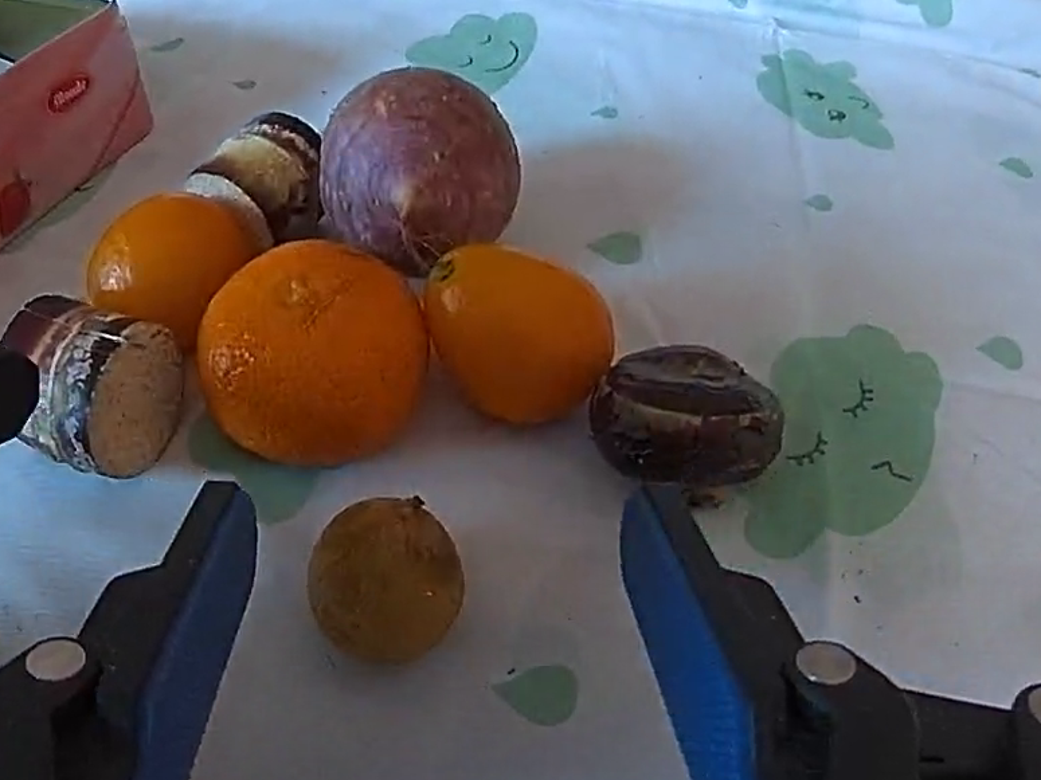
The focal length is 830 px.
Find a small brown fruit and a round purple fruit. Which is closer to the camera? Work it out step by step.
Small brown fruit: at (384, 577), depth ≈ 12.5 cm
Round purple fruit: at (421, 168), depth ≈ 17.4 cm
Comparison: 12.5 < 17.4
Closer: small brown fruit
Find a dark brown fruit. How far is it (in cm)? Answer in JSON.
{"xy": [683, 410], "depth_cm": 13.4}
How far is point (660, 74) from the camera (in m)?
0.271
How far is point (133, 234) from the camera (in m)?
0.178
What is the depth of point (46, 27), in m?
0.280
